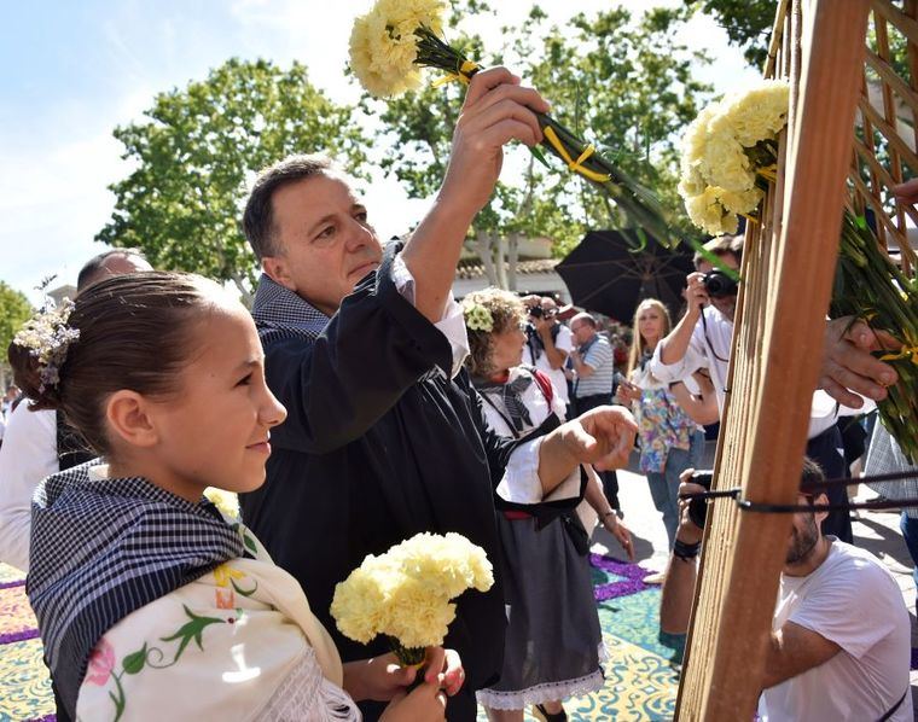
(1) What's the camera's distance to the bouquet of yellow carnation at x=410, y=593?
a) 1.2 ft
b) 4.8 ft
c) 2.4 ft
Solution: b)
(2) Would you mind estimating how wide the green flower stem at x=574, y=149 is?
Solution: 0.1 ft
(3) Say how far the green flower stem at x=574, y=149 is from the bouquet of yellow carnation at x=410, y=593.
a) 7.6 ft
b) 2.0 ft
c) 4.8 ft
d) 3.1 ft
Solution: b)
